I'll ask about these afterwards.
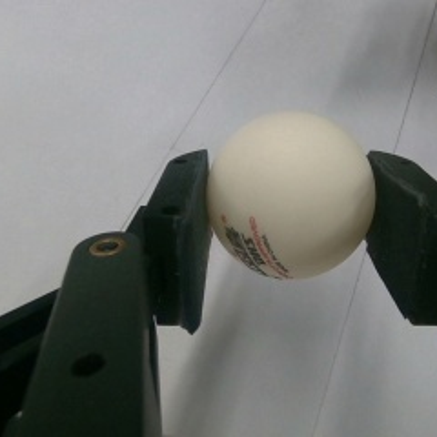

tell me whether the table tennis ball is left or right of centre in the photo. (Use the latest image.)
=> Right.
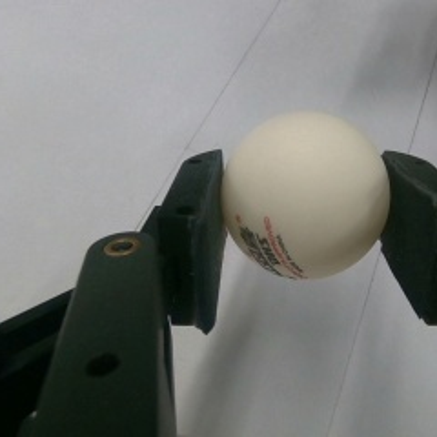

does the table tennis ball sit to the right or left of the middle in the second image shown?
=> Right.
